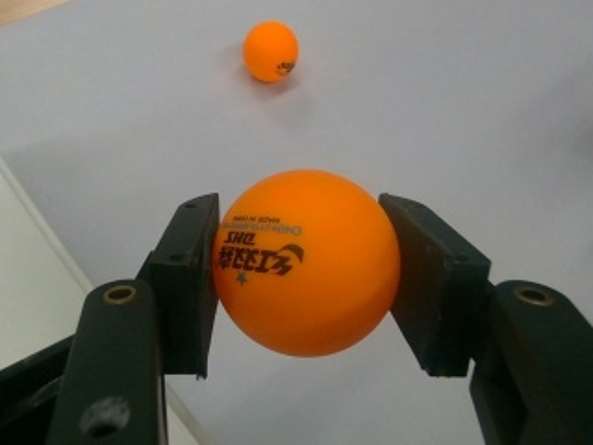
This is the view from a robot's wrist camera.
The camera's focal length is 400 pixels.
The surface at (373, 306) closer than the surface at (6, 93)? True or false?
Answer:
True.
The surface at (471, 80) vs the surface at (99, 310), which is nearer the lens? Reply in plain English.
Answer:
Should be the surface at (99, 310).
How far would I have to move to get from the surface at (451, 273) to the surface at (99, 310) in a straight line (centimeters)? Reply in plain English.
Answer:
They're about 6.3 centimetres apart.
